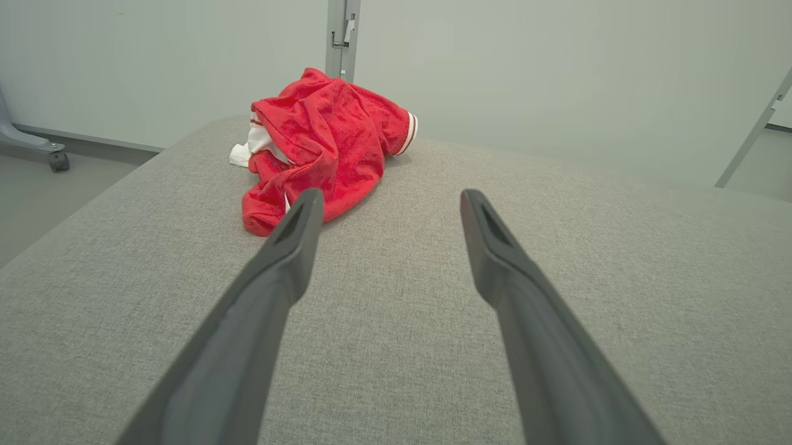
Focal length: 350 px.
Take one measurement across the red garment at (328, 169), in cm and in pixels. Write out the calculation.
Physical span ≈ 13.8 cm
Edges: (249, 137), (373, 188)
Span in pixels = √((373 − 249)² + (188 − 137)²) = 134 px
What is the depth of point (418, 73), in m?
0.76
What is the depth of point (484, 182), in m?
0.43
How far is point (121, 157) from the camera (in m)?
1.02
